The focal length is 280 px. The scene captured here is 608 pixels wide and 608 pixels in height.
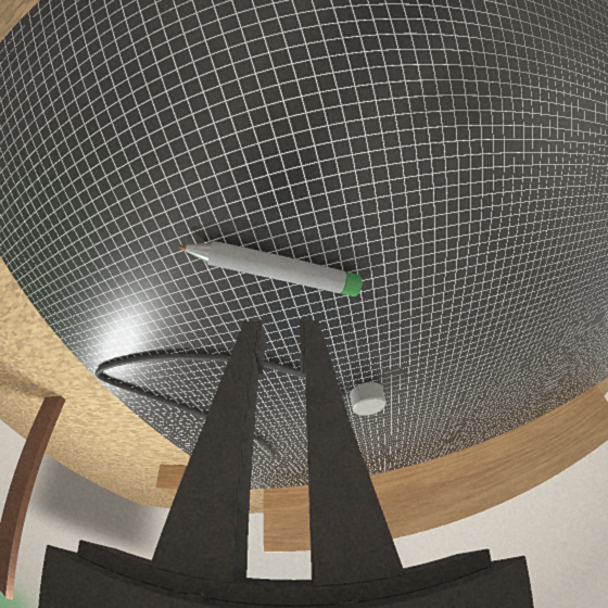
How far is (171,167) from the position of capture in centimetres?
14.5

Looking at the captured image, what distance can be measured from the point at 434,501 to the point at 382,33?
2.727ft

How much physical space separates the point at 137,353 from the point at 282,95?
0.25 m

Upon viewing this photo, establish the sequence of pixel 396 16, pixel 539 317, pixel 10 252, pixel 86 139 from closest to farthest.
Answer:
1. pixel 396 16
2. pixel 86 139
3. pixel 10 252
4. pixel 539 317

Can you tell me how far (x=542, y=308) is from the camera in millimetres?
240

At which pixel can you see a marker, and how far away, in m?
(276, 267), 0.178 m

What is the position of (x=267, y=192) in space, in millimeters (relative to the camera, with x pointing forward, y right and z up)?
(161, -22, 67)

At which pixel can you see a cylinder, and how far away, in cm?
(367, 399), 27.1 cm

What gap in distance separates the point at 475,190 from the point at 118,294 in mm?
284

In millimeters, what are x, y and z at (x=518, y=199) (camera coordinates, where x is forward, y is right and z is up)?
(164, 165, 81)

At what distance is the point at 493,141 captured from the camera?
0.454 ft

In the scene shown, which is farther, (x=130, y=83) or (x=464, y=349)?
(x=464, y=349)

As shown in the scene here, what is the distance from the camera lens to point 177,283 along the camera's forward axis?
19.8 centimetres

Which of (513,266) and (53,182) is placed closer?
(53,182)

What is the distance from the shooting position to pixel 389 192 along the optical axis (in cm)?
16.4

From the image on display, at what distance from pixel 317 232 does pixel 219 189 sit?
0.224ft

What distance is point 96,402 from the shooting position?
149.3 centimetres

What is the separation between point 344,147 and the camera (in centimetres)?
14.6

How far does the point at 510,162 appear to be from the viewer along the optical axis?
146mm
